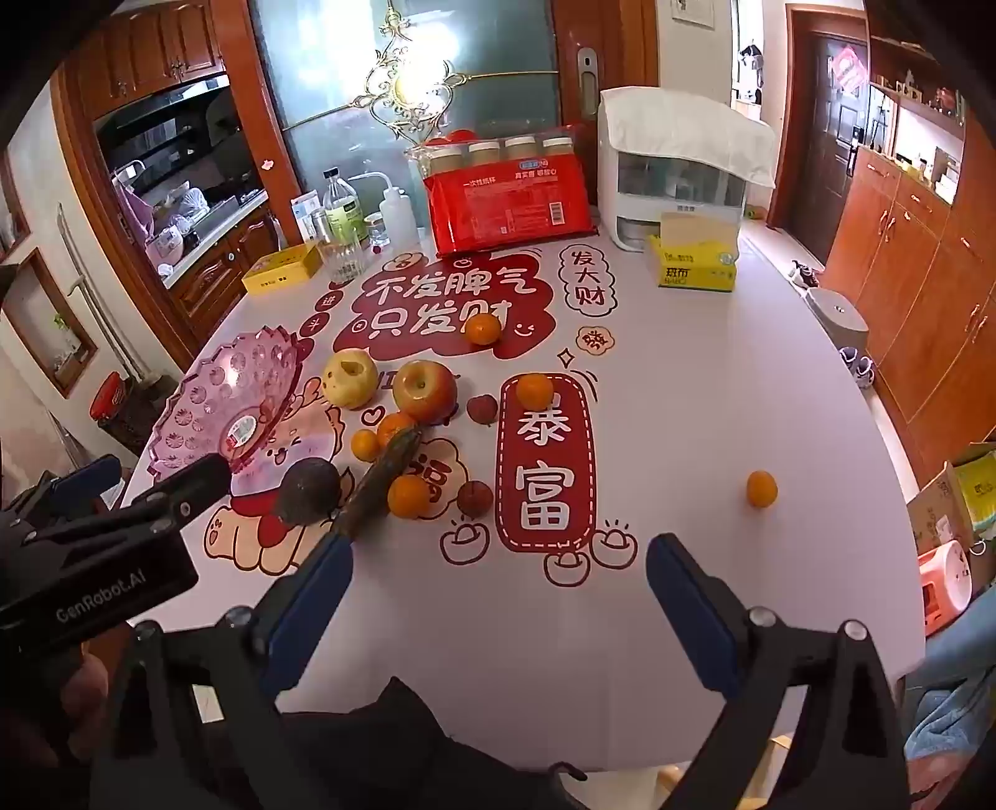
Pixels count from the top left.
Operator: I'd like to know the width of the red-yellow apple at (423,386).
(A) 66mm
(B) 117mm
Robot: A
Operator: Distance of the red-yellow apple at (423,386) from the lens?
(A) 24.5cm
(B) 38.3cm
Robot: B
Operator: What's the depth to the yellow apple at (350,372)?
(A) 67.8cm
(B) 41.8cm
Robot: B
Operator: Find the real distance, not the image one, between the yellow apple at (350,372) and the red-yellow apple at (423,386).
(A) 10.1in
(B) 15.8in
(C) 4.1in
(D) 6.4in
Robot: C
